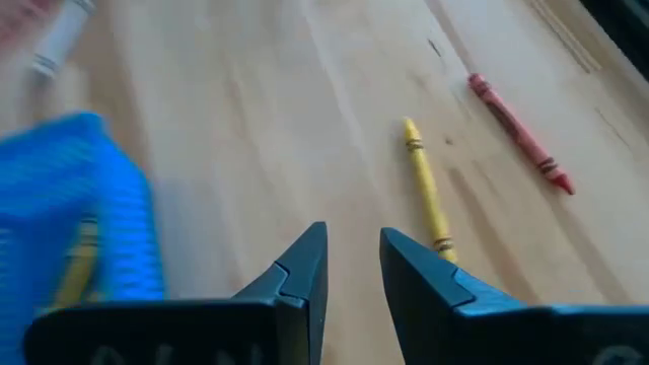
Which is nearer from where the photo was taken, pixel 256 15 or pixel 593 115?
pixel 593 115

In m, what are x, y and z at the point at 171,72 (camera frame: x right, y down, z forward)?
(-0.120, -0.084, 0.248)

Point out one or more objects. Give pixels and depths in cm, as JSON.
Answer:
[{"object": "red crayon", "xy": [517, 132], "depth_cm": 20.0}, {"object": "yellow crayon", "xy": [426, 188], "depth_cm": 19.3}]

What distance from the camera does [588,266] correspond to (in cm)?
17.6

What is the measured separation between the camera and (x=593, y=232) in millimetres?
181

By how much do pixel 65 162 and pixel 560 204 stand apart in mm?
286

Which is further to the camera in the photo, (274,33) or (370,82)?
(274,33)

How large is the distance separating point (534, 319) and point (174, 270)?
0.200m

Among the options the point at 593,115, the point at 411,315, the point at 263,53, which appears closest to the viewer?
the point at 411,315

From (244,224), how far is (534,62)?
0.718ft

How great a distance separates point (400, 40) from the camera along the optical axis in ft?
0.778

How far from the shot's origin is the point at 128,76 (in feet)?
0.823

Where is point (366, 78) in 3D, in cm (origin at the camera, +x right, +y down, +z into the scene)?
(2.6, -7.3, 22.9)

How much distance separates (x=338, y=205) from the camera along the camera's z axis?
0.201 metres

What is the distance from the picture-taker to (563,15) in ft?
0.753

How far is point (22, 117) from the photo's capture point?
0.247m

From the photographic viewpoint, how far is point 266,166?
0.214 m

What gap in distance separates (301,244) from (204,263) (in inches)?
5.21
